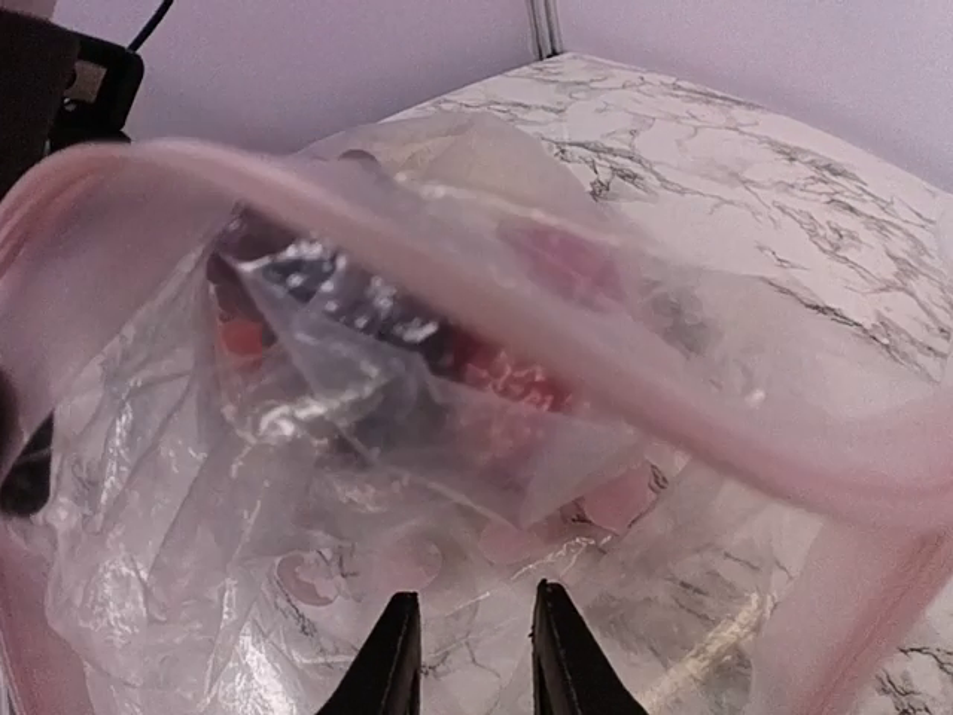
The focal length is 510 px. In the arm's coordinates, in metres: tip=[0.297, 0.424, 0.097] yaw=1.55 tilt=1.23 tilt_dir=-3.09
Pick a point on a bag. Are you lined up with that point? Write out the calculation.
Bag: at (335, 468)
Going straight down, the gripper lands at: (518, 673)
Offset right in the image: about -0.076 m
Offset up in the image: about 0.089 m
Image right, in the arm's axes = (cos(yaw), sin(yaw)) = (cos(1.55), sin(1.55)) = (0.021, 1.000)
Image up, in the arm's axes = (-sin(yaw), cos(yaw)) = (-1.000, 0.021)
Move = offset right * image right + offset up * image up = -0.076 * (0.021, 1.000) + 0.089 * (-1.000, 0.021) = (-0.091, -0.074) m
New position = tip + move = (0.297, 0.424) + (-0.091, -0.074) = (0.206, 0.350) m
Length of the move = sqrt((-0.091)^2 + (-0.074)^2) = 0.117 m
Lined up (within 0.02 m)? 0.117 >= 0.02, so no
